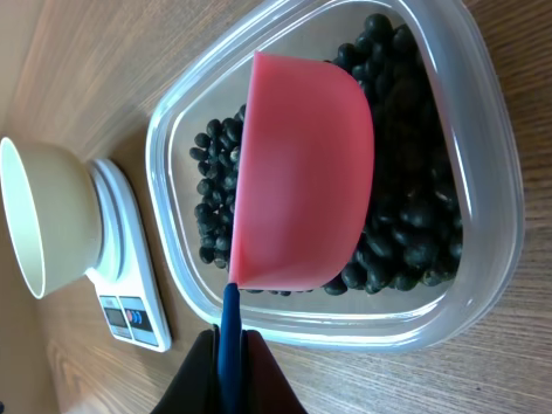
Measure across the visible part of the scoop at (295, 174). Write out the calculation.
Physical size ≈ 3.8 cm
Opposite edges: (239, 169), (371, 182)
Size in pixels = √((371 - 239)² + (182 - 169)²) = 133 px
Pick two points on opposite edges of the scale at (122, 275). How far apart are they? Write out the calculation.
Physical size ≈ 20.9 cm
Opposite edges: (91, 162), (138, 345)
Size in pixels = √((138 - 91)² + (345 - 162)²) = 189 px
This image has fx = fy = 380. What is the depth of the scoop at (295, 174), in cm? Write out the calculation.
Distance = focal length · physical size / size in pixels = 380 · 3.8 / 133 = 10.9 cm
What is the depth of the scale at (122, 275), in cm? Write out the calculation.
Distance = focal length · physical size / size in pixels = 380 · 20.9 / 189 = 42.0 cm
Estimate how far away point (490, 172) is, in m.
0.086
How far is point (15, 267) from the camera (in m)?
1.048
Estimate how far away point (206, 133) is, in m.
0.203
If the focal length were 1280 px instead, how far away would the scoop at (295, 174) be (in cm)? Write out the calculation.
Distance = focal length · physical size / size in pixels = 1280 · 3.8 / 133 = 36.6 cm
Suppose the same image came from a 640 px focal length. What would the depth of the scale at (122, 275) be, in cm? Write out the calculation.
Distance = focal length · physical size / size in pixels = 640 · 20.9 / 189 = 70.8 cm
